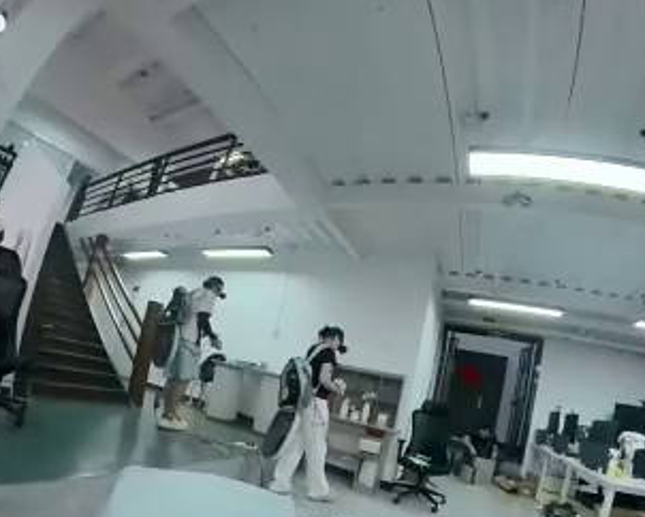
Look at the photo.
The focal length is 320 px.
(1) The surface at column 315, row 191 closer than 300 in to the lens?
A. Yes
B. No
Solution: A. Yes
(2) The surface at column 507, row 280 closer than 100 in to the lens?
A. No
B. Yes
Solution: A. No
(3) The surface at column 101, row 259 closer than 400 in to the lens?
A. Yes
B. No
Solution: A. Yes
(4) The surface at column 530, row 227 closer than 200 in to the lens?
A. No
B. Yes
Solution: B. Yes
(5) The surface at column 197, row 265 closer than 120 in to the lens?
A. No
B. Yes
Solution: A. No
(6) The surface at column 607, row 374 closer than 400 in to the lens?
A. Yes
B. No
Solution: A. Yes
